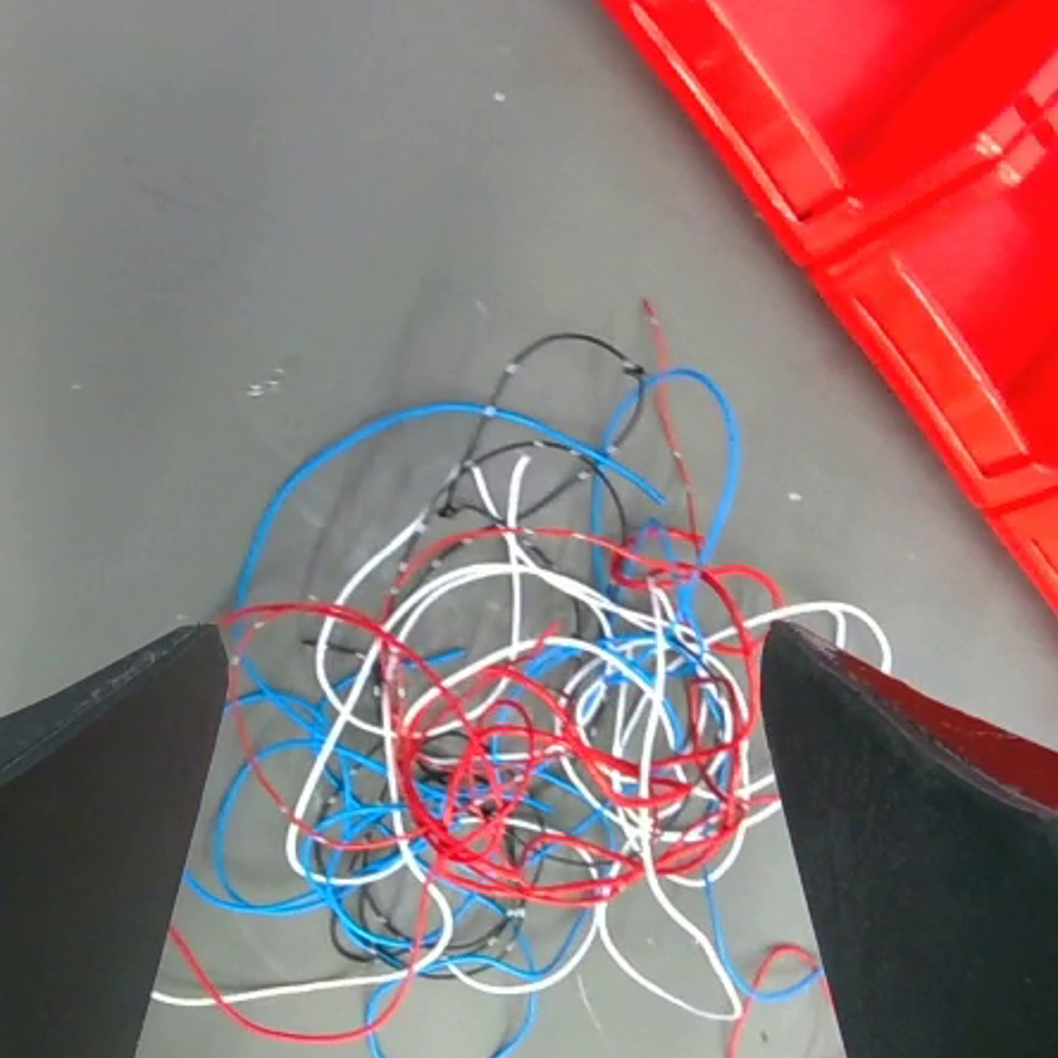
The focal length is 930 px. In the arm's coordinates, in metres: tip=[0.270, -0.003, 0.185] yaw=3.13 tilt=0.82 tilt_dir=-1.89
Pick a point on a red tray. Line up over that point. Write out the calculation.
Red tray: pixel (978, 144)
Spot straight below the gripper: (335, 539)
Gap right in the picture ≈ 0.180 m
Gap up in the picture ≈ 0.119 m
Picture right, in the arm's axes = (cos(yaw), sin(yaw)) = (cos(3.13), sin(3.13)) = (-1.000, 0.012)
Picture up, in the arm's axes = (-sin(yaw), cos(yaw)) = (-0.012, -1.000)
Move = gap right · picture right + gap up · picture up = 0.180 · (-1.000, 0.012) + 0.119 · (-0.012, -1.000) = (-0.181, -0.117) m
Goal = tip + move = (0.270, -0.003) + (-0.181, -0.117) = (0.089, -0.120) m
Distance to move = √((-0.181)² + (-0.117)²) = 0.216 m
Lined up already (within 0.02 m)? 0.216 ≥ 0.02, so no
